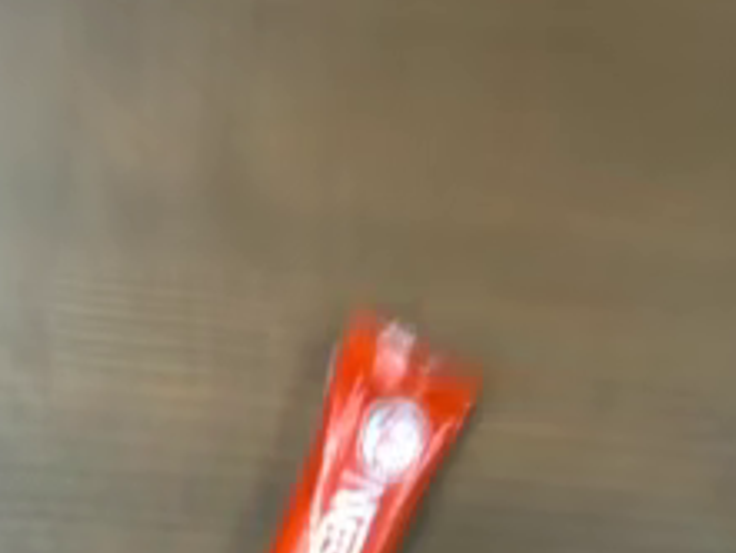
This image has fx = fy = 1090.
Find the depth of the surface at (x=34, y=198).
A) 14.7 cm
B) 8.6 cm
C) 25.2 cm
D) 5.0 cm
C)
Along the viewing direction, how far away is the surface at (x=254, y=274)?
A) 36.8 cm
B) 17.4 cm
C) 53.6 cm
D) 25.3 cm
D)
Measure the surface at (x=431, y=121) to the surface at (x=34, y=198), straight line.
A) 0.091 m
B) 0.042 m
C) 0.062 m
A)
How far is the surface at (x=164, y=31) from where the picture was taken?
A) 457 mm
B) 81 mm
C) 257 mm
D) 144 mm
C)
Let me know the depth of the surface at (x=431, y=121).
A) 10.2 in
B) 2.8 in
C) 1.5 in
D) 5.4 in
A)
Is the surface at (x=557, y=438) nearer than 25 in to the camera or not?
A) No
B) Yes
B)
